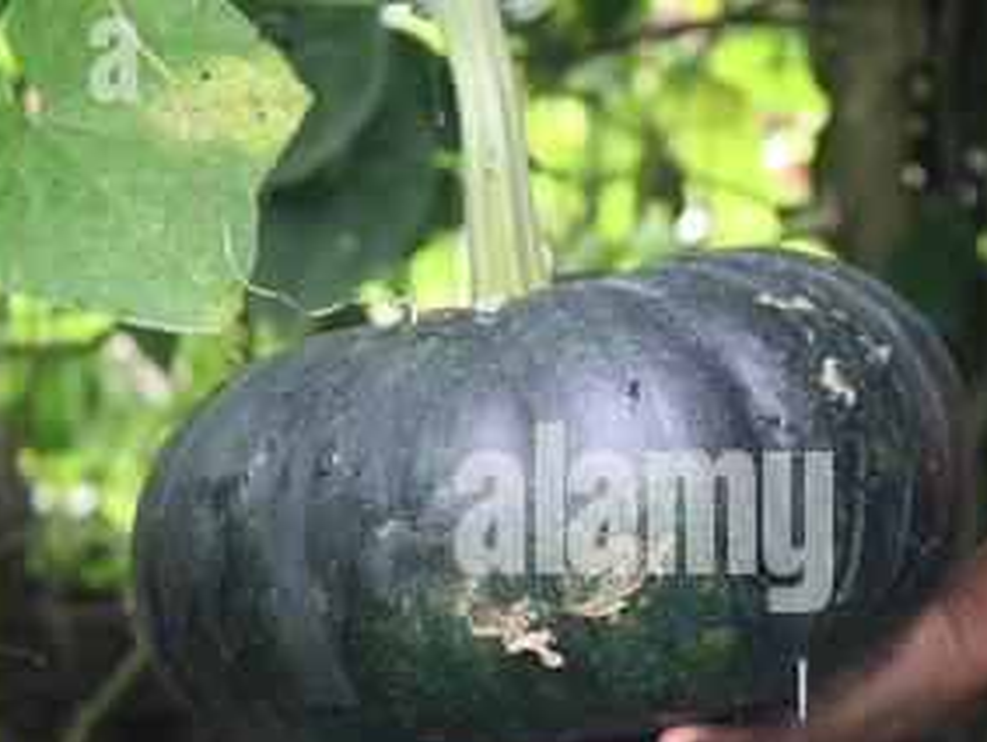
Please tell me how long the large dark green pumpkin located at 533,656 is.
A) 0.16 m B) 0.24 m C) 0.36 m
B
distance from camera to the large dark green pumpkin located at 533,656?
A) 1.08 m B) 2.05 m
A
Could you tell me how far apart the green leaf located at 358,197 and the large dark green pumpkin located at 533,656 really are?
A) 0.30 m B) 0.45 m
B
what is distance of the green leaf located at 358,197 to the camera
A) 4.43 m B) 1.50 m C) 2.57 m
B
